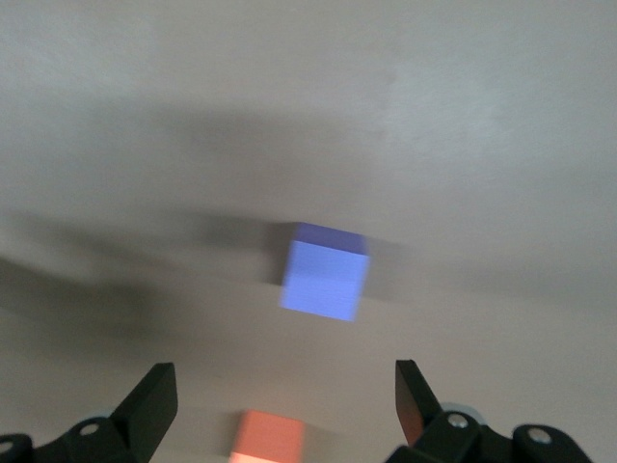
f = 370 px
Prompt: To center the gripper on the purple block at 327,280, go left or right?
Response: right

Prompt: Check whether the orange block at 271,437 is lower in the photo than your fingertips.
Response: yes

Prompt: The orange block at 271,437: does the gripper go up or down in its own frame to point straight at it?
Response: down

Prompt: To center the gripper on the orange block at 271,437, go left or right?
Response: left

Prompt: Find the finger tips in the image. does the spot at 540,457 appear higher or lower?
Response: lower

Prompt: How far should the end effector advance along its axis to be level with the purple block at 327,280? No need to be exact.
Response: 14 cm

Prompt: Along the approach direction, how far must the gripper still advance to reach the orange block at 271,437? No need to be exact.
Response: 21 cm

